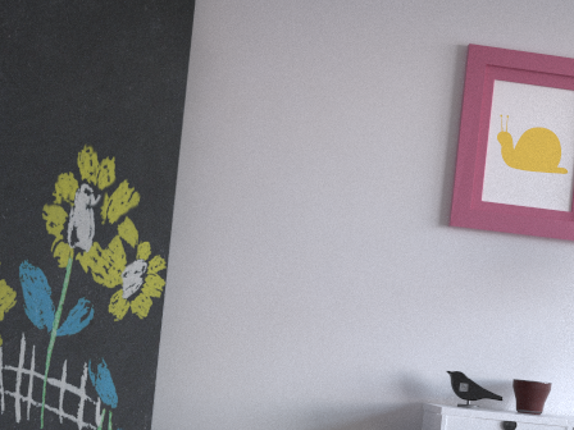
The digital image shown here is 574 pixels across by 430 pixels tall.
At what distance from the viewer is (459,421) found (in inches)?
99.4

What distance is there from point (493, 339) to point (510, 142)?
1.58 feet

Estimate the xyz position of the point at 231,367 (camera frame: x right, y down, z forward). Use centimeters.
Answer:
(-13, 36, 269)

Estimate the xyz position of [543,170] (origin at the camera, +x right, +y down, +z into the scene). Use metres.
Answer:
(0.63, -0.11, 2.81)

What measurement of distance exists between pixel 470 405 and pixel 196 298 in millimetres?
701

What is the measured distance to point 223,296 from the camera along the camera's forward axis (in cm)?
271

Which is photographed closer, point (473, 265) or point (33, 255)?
point (33, 255)

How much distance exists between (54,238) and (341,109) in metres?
0.75

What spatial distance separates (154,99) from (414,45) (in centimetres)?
65

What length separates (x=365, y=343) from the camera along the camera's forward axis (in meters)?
2.73

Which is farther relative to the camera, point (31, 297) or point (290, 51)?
point (290, 51)

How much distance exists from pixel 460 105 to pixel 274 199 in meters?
0.51

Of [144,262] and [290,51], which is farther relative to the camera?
[290,51]

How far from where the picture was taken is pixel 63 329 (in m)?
2.53

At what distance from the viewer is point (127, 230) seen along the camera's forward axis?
2590mm

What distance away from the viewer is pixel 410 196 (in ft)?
9.10

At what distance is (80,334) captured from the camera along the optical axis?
253 centimetres

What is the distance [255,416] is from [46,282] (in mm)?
580

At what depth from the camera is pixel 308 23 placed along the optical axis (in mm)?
2798

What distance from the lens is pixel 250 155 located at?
275 centimetres

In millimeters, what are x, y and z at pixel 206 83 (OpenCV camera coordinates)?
(-188, -304, 2760)
